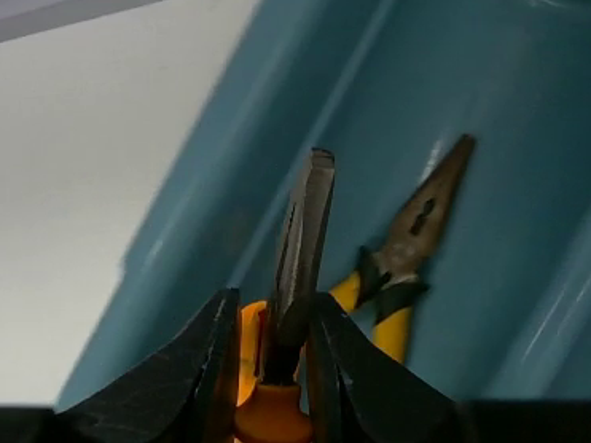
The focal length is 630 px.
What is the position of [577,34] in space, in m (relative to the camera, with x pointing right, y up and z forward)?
(0.118, 0.078, 0.265)

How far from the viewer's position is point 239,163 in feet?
0.743

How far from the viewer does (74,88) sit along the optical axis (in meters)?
0.373

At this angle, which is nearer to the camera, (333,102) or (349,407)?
(349,407)

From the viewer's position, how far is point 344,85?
0.254 m

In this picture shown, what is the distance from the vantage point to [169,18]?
1.169ft

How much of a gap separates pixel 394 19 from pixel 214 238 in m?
0.116

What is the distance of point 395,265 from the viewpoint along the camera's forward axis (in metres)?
0.270

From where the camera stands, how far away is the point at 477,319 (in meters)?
0.263

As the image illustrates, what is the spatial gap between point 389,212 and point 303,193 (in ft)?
0.518

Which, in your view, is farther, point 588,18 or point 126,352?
point 588,18

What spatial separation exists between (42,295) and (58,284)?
0.013m

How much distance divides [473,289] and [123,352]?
0.471 feet

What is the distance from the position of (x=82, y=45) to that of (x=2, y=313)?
6.64 inches

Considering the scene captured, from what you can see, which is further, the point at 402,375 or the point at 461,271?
the point at 461,271

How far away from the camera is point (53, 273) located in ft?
1.176

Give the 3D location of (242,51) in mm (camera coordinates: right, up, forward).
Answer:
(-19, 61, 226)

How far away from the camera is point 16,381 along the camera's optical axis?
0.357 m

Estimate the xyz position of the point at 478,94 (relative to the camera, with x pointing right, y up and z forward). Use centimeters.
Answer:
(7.9, 5.5, 27.5)

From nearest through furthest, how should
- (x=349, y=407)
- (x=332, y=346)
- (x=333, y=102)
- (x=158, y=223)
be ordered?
(x=349, y=407) → (x=332, y=346) → (x=158, y=223) → (x=333, y=102)

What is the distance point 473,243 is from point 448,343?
0.043 metres

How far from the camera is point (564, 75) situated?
10.46 inches

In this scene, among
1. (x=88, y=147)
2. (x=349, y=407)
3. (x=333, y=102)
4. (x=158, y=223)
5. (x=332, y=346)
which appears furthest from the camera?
(x=88, y=147)
